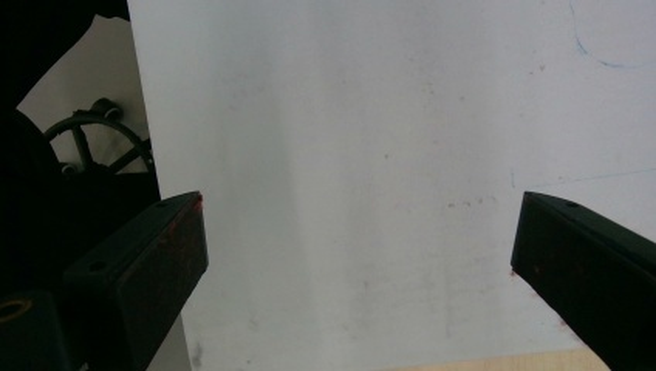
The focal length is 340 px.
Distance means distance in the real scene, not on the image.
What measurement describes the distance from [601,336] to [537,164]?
21.8 cm

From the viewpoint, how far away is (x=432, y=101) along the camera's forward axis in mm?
255

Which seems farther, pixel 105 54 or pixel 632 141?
pixel 105 54

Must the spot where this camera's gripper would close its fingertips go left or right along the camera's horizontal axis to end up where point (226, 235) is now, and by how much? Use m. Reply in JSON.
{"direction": "left", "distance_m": 0.093}

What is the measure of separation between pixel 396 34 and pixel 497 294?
0.216m

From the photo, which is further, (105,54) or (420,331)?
(105,54)

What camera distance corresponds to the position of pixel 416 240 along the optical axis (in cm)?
26.6

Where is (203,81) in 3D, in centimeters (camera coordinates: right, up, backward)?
(-10.0, 8.4, -26.9)

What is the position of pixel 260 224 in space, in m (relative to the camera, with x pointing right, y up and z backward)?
(-0.055, -0.033, -0.277)

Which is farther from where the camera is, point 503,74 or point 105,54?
point 105,54

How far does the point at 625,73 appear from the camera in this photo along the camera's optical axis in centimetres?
24.1

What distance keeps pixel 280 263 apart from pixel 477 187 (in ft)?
0.549

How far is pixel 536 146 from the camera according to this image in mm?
251

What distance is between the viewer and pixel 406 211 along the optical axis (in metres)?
0.265

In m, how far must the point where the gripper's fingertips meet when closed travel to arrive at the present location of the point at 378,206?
0.157

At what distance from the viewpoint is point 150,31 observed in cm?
27.0

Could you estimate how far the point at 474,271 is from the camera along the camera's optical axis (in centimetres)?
26.4

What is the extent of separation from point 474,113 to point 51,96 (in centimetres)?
148.8

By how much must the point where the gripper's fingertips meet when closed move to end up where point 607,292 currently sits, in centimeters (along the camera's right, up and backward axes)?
(4.5, -1.4, 4.8)

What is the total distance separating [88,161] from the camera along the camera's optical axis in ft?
3.594

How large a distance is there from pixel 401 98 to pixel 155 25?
20.5cm

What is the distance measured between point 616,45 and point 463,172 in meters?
0.138

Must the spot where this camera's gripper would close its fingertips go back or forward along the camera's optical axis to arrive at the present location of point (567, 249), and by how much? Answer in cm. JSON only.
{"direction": "back", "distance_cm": 3.9}

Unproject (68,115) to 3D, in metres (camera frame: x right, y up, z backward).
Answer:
(-0.932, 0.253, -1.202)

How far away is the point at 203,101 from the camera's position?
0.271 metres
